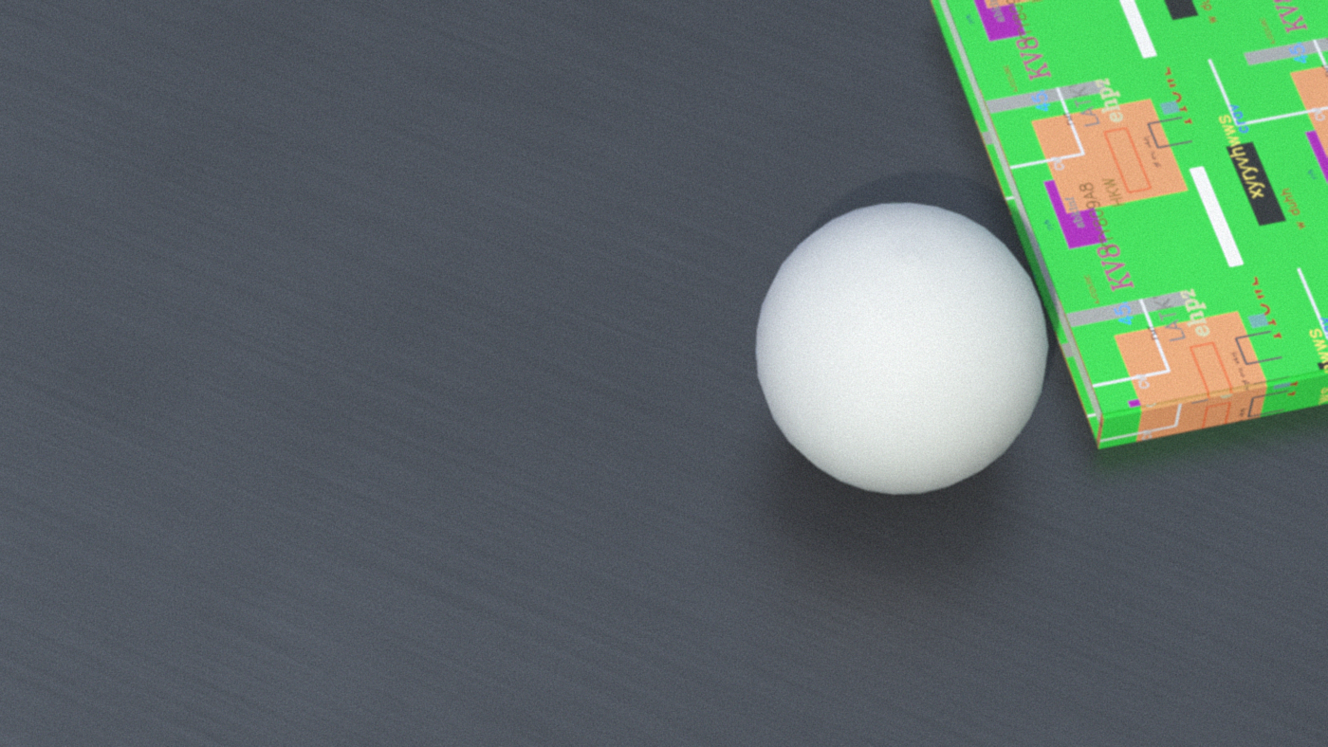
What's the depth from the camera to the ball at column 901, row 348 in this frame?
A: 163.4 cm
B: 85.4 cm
B
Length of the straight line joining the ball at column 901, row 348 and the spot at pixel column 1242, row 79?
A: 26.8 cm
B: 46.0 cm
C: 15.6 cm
C
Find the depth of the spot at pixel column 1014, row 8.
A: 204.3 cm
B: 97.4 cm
B
